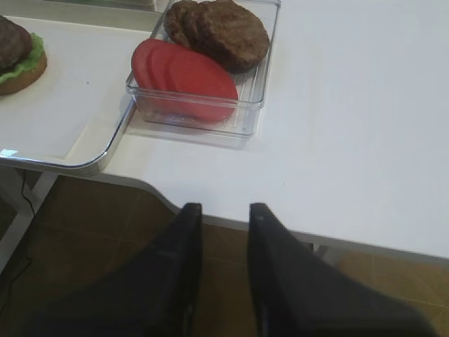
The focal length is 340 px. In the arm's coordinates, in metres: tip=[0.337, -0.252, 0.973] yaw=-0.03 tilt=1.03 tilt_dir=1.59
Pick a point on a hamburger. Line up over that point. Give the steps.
Hamburger: pixel (18, 53)
Going straight down, the gripper lands at: (242, 324)
Offset right in the image ≈ -0.232 m
Offset up in the image ≈ 0.263 m
Image right, in the arm's axes = (cos(yaw), sin(yaw)) = (cos(-0.03), sin(-0.03)) = (1.000, -0.030)
Image up, in the arm's axes = (-sin(yaw), cos(yaw)) = (0.030, 1.000)
Move = offset right * image right + offset up * image up = -0.232 * (1.000, -0.030) + 0.263 * (0.030, 1.000) = (-0.224, 0.270) m
Target = tip + move = (0.337, -0.252) + (-0.224, 0.270) = (0.113, 0.018) m
Distance to move = sqrt((-0.224)^2 + 0.270^2) = 0.351 m
Already lined up (within 0.02 m)? 0.351 >= 0.02, so no
